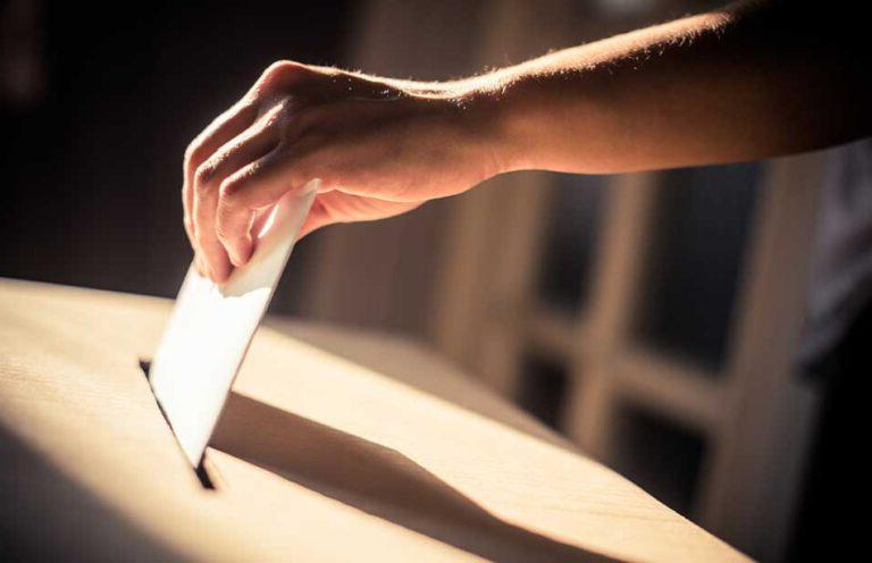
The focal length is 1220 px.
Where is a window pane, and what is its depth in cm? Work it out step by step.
Location: (696, 260)
Edges: (680, 353), (714, 167)
Size in the image = √((714 - 680)² + (353 - 167)²) = 189 px
Real size ≈ 28.3 cm
Distance = focal length × real size / size in the image = 1220 × 28.3 / 189 = 182.7 cm
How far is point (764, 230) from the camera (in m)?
1.53
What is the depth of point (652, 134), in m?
0.79
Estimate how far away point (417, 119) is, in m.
0.76
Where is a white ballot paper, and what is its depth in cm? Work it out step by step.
Location: (219, 328)
Edges: (169, 423), (312, 181)
Size in the image = √((312 - 169)² + (423 - 181)²) = 281 px
Real size ≈ 16.8 cm
Distance = focal length × real size / size in the image = 1220 × 16.8 / 281 = 72.9 cm
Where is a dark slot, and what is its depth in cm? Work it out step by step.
Location: (200, 467)
Edges: (140, 359), (210, 489)
Size in the image = √((210 - 140)² + (489 - 359)²) = 148 px
Real size ≈ 7.8 cm
Distance = focal length × real size / size in the image = 1220 × 7.8 / 148 = 64.3 cm
